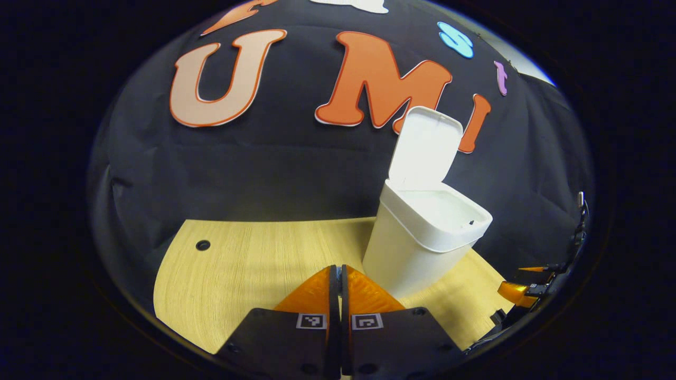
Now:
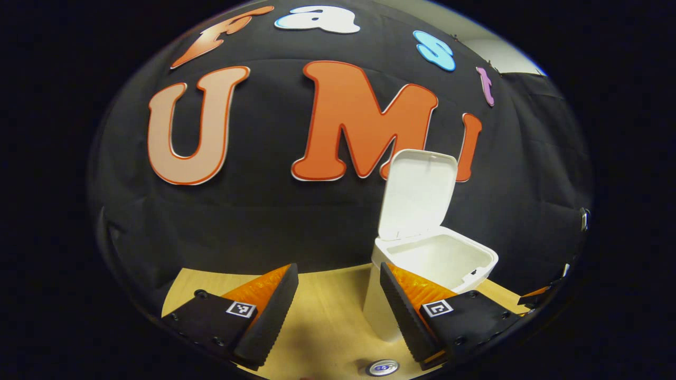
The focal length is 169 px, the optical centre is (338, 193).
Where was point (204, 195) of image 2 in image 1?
[224, 136]
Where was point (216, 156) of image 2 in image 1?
[245, 98]
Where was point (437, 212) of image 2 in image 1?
[439, 169]
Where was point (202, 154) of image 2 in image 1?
[229, 97]
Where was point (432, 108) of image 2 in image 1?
[446, 82]
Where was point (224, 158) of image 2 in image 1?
[252, 99]
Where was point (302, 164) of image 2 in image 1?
[326, 108]
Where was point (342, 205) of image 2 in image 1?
[355, 152]
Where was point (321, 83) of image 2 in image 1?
[351, 47]
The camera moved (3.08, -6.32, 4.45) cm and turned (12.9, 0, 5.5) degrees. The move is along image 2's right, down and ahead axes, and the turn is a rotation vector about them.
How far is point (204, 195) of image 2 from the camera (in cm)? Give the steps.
In image 1: (224, 136)
Lens distortion: too large to triangulate
Depth ≈ 32.0 cm
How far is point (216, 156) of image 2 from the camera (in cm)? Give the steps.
In image 1: (245, 98)
Lens distortion: too large to triangulate
Depth ≈ 29.2 cm
